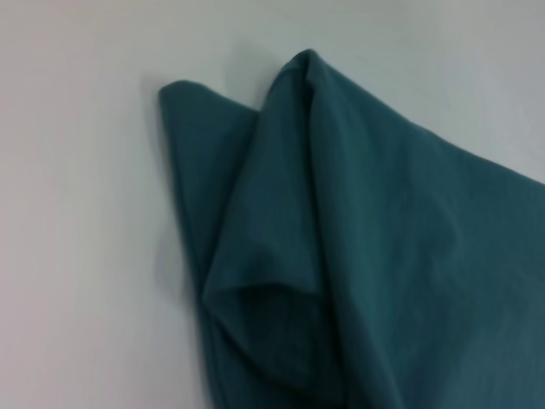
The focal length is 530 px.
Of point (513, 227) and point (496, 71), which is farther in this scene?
point (496, 71)

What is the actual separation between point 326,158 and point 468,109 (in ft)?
0.946

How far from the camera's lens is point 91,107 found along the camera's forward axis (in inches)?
9.08

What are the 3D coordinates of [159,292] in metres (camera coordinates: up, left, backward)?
(-0.035, 0.045, -0.209)

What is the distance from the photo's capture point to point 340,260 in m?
0.236

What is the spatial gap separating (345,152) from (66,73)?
0.142 m

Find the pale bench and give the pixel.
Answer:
(82,240)

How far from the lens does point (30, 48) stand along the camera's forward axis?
0.226 metres

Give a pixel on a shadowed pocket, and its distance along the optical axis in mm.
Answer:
[281, 329], 219 mm

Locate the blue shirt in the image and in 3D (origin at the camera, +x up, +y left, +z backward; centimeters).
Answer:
(376, 257), at (-2.9, -5.7, -28.9)

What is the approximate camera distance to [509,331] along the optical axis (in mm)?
342

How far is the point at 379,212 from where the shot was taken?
1.034 feet

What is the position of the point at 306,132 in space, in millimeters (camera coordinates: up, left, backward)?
(39, -18, -286)

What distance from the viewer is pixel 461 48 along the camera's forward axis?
57.8 cm

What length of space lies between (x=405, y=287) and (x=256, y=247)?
0.113 meters

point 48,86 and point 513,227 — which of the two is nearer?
point 48,86

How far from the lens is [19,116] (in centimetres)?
20.8

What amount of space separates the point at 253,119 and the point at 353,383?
5.85 inches

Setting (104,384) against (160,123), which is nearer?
(104,384)

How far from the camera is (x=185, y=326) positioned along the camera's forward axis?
0.209 m
